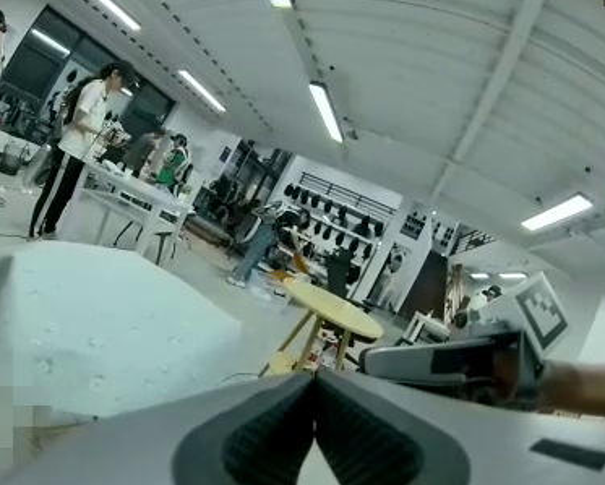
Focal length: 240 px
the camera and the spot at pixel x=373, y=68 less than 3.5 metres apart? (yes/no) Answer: yes
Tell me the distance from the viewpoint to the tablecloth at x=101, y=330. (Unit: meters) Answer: 0.34 metres, roughly.
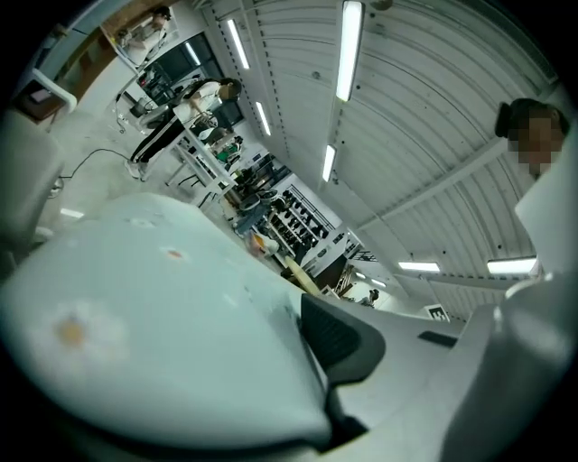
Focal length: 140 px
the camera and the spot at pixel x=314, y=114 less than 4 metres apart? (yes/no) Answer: yes
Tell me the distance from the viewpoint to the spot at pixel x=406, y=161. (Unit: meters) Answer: 1.52 metres, roughly.
